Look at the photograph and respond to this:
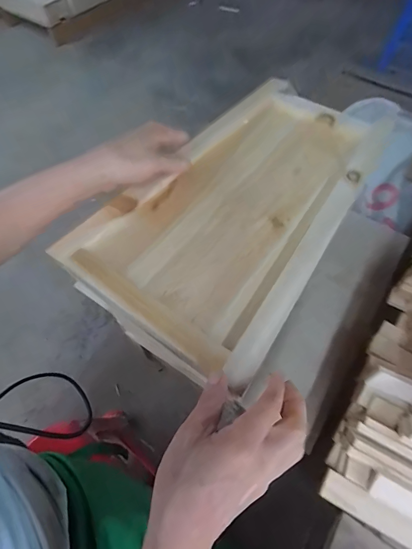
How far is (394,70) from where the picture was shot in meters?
1.758

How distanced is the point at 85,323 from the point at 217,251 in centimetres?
90.4

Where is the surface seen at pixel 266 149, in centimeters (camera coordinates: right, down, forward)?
(8.5, -17.7, 45.6)

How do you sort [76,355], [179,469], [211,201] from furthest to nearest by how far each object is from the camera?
1. [76,355]
2. [211,201]
3. [179,469]

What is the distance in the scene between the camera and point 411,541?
31.9 centimetres

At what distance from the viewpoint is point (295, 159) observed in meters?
0.440

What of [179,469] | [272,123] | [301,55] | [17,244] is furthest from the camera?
[301,55]

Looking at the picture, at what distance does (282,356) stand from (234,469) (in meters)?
0.463

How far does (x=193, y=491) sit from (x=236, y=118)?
18.32 inches

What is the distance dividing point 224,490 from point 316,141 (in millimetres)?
435

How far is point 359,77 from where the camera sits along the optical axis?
1.826m

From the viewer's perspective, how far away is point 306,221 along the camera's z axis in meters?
0.382

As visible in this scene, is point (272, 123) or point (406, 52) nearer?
point (272, 123)

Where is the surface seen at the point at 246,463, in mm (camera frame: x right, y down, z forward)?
(28, 130, 221)

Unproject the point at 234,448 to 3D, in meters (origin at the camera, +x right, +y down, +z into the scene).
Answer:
(0.019, 0.120, 0.221)

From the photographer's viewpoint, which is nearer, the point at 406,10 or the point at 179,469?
the point at 179,469

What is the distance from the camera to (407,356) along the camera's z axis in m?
0.417

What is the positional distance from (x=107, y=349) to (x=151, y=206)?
0.825 m

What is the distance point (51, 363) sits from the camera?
108.4cm

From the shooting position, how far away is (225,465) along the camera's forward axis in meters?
0.217

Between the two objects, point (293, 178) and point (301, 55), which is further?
point (301, 55)

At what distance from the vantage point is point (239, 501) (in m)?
0.224

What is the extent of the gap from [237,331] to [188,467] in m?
0.128
